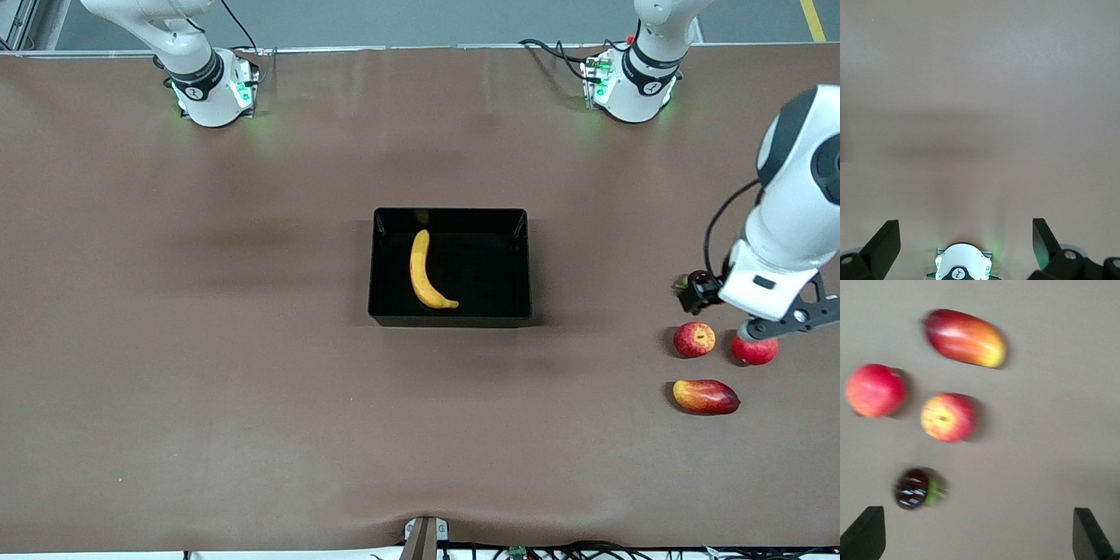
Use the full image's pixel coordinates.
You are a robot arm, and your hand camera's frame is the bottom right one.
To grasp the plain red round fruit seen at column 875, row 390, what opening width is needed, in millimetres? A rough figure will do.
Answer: 80 mm.
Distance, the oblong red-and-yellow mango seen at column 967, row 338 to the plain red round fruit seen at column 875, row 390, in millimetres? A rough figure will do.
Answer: 150 mm.
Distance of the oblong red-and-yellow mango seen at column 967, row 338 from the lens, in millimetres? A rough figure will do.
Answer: 426 mm.
